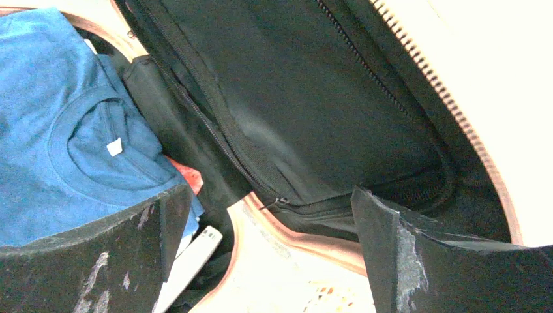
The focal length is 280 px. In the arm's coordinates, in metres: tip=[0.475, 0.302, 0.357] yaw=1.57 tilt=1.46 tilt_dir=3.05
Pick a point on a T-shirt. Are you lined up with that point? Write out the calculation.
T-shirt: pixel (70, 113)
Spot straight below the gripper: (270, 190)
Error right in the image ~ -0.112 m
Error up in the image ~ 0.141 m
Image right, in the arm's axes = (cos(yaw), sin(yaw)) = (cos(1.57), sin(1.57)) = (0.001, 1.000)
Image up, in the arm's axes = (-sin(yaw), cos(yaw)) = (-1.000, 0.001)
Move = error right * image right + error up * image up = -0.112 * (0.001, 1.000) + 0.141 * (-1.000, 0.001) = (-0.141, -0.112) m
New position = tip + move = (0.475, 0.302) + (-0.141, -0.112) = (0.334, 0.190) m
Distance to move = sqrt((-0.141)**2 + (-0.112)**2) = 0.180 m
Lined up (within 0.02 m)? 0.180 >= 0.02, so no
